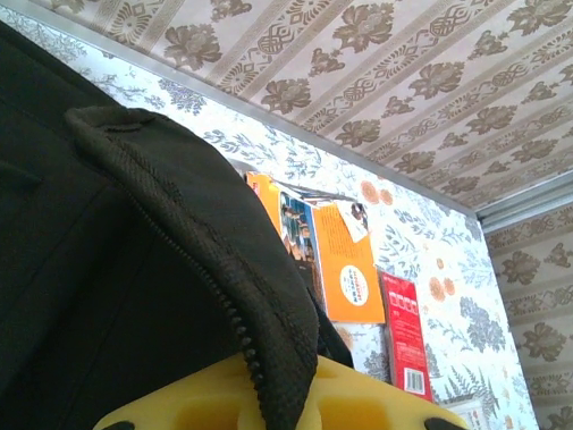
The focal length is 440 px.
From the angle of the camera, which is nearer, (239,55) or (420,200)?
(239,55)

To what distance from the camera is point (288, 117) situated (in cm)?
62.5

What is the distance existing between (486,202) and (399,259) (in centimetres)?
36.7

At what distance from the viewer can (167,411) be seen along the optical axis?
0.07 metres

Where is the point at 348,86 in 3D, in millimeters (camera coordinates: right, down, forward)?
(82, -168, 580)

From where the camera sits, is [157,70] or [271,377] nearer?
[271,377]

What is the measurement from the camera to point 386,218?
667 mm

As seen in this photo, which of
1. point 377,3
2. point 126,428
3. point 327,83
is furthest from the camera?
point 327,83

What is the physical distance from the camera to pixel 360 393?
0.237 feet

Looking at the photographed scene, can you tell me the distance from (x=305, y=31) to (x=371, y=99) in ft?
0.50

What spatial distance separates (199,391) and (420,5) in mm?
501

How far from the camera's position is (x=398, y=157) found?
2.417ft

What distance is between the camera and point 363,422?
73 millimetres

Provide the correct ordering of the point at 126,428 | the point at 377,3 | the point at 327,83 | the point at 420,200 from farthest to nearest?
the point at 420,200 → the point at 327,83 → the point at 377,3 → the point at 126,428

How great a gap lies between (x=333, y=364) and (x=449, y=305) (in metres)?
0.66

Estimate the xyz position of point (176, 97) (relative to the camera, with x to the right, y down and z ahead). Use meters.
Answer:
(-0.122, -0.131, 0.484)

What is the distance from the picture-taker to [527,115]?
659 millimetres

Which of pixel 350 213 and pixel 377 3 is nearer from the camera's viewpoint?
pixel 377 3

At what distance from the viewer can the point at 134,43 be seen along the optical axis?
490 mm

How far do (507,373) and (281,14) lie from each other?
0.65 metres

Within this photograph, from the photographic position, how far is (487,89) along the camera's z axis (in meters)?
0.60

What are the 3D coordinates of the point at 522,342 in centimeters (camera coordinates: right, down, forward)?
(44.0, 23.7, 83.7)
